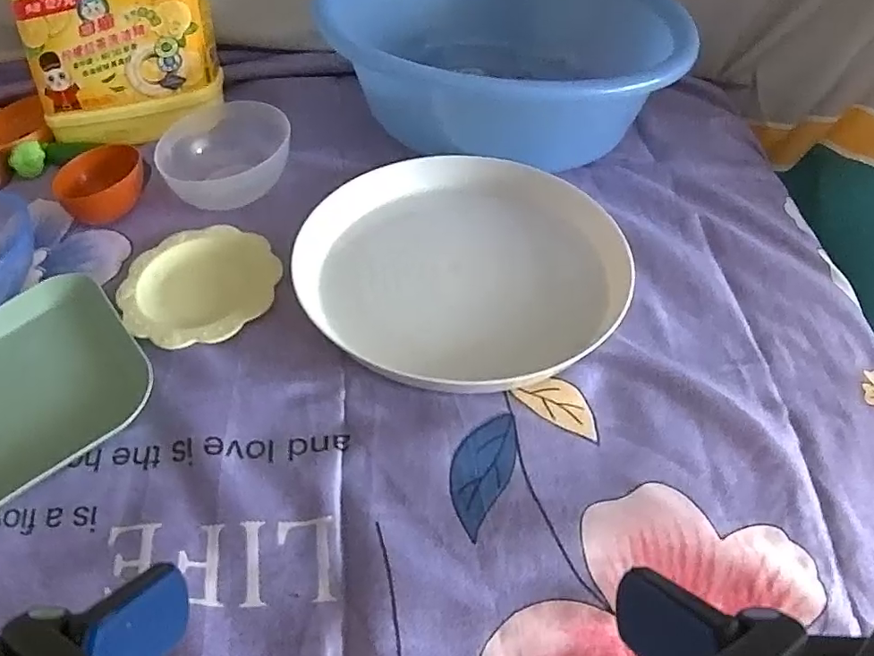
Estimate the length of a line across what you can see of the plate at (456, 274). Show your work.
True size ~ 18.8 cm
Edge pixels: (292, 274), (633, 274)
Apparent size = 633 - 292 = 341 px
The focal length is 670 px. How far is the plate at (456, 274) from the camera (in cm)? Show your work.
Depth = focal length * true size / apparent size = 670 * 18.8 / 341 = 36.9 cm
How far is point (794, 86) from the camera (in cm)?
48.6
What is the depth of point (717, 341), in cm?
34.3
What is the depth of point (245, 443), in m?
0.309
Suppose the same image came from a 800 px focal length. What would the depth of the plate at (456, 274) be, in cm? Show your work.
Depth = focal length * true size / apparent size = 800 * 18.8 / 341 = 44.1 cm
